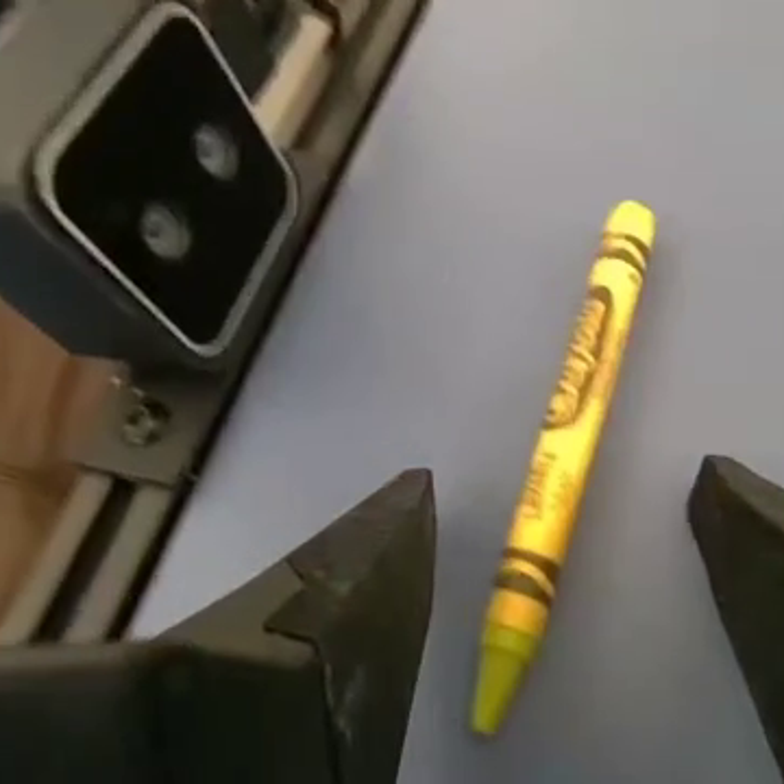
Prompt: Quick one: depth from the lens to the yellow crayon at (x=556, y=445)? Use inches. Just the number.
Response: 4.1

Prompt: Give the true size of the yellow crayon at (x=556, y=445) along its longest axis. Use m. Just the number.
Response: 0.087

